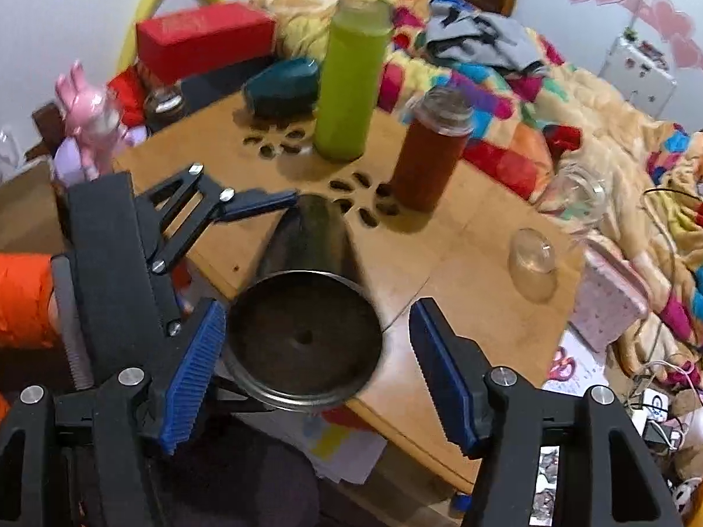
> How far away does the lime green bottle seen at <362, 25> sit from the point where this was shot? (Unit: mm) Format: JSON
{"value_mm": 302}
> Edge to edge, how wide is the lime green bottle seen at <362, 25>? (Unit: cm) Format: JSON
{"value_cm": 6.1}
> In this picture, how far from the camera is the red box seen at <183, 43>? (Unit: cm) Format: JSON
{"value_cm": 59.2}
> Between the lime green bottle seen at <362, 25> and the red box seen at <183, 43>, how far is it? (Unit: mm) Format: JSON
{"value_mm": 436}
